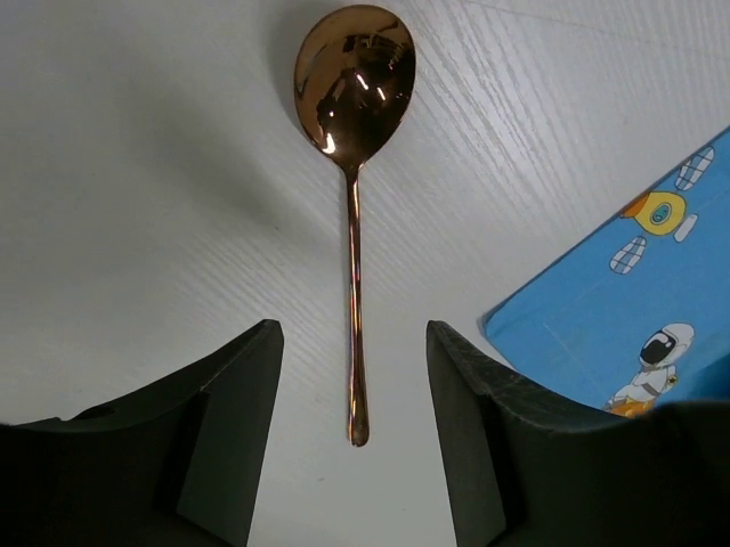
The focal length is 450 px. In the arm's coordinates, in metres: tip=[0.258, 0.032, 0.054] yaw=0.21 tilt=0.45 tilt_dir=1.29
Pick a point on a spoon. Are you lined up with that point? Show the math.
Spoon: at (355, 228)
Where the gripper would land: (329, 265)
Error right in the picture ≈ 0.011 m
Error up in the picture ≈ 0.017 m
Picture right, in the arm's axes = (cos(yaw), sin(yaw)) = (cos(0.21), sin(0.21)) = (0.978, 0.208)
Picture up, in the arm's axes = (-sin(yaw), cos(yaw)) = (-0.208, 0.978)
Move = error right × picture right + error up × picture up = 0.011 × (0.978, 0.208) + 0.017 × (-0.208, 0.978) = (0.007, 0.019) m
New position = tip + move = (0.258, 0.032) + (0.007, 0.019) = (0.265, 0.051) m
Length of the move = √(0.007² + 0.019²) = 0.02025 m
Lined up (within 0.02 m)? 0.02025 ≥ 0.02, so no
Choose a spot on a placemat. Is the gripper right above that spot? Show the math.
Placemat: at (639, 296)
Where the gripper would land: (329, 265)
Error right in the picture ≈ 0.167 m
Error up in the picture ≈ -0.038 m
Picture right, in the arm's axes = (cos(yaw), sin(yaw)) = (cos(0.21), sin(0.21)) = (0.978, 0.208)
Picture up, in the arm's axes = (-sin(yaw), cos(yaw)) = (-0.208, 0.978)
Move = error right × picture right + error up × picture up = 0.167 × (0.978, 0.208) + (-0.038) × (-0.208, 0.978) = (0.171, -0.002) m
New position = tip + move = (0.258, 0.032) + (0.171, -0.002) = (0.429, 0.030) m
Length of the move = √(0.171² + (-0.002)²) = 0.171 m
Lined up (within 0.02 m)? 0.171 ≥ 0.02, so no
